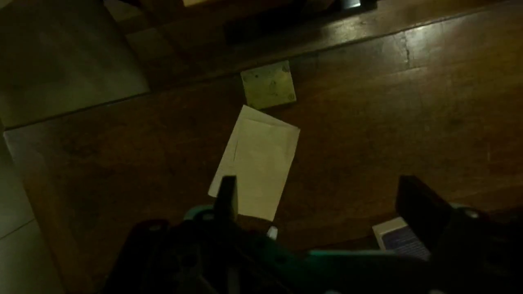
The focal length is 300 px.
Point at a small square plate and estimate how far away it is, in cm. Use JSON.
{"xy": [269, 88], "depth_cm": 46.4}
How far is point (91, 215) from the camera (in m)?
0.538
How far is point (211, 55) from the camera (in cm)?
115.0
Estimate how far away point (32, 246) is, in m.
1.065
